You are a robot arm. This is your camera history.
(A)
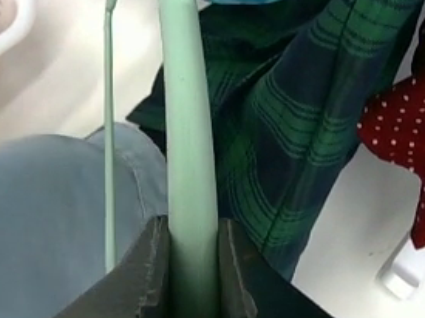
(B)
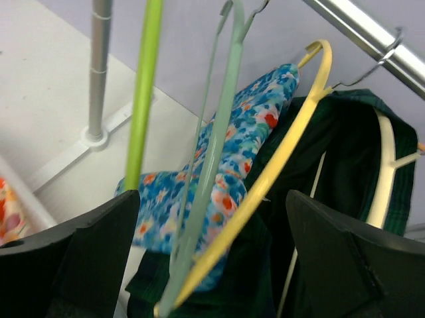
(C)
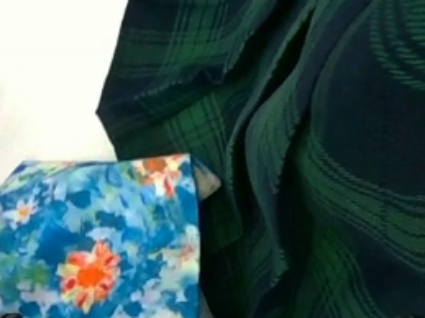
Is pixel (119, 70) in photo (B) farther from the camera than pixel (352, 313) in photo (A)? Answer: yes
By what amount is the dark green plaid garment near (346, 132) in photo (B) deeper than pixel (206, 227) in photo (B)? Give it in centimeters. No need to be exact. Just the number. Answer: 6
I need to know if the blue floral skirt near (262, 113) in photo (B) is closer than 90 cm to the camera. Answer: yes
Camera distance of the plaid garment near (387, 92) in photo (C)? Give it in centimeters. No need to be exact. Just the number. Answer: 15
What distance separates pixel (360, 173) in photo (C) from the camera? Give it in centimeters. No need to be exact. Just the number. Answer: 17
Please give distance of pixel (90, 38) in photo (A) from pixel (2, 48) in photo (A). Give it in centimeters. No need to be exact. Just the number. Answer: 14
